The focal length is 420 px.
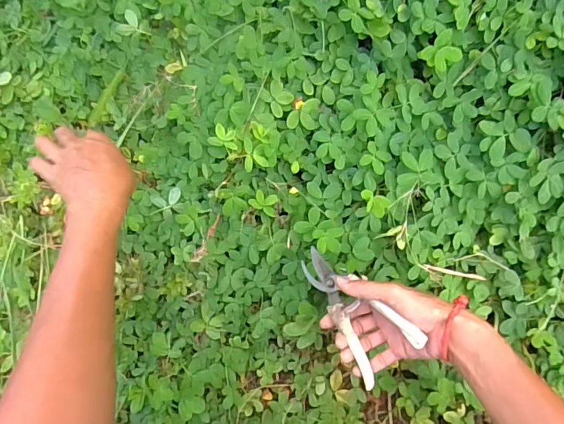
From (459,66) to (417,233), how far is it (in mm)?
213

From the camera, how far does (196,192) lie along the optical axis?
0.599 m

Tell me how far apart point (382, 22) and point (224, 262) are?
1.184 ft

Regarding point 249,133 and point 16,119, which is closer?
point 249,133

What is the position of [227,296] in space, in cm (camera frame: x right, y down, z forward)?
(-7.5, 11.6, 58.4)

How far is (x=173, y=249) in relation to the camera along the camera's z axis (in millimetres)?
597

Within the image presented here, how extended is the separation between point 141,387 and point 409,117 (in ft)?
1.596

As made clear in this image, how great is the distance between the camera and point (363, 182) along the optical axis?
0.539 metres

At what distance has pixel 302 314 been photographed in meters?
0.538

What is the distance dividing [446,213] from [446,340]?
0.184m

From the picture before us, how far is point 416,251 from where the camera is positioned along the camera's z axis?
0.542 meters

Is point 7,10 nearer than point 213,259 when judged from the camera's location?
No

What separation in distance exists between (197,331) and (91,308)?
0.274 m

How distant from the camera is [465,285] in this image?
55.4 centimetres

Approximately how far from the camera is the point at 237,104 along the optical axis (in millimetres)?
561

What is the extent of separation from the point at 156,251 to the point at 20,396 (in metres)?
0.350

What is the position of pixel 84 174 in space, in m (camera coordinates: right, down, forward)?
(-0.178, -0.034, 0.381)

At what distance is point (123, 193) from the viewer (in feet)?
1.226

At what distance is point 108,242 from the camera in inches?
13.80

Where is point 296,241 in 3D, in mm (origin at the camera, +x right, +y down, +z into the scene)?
(20, 39, 576)
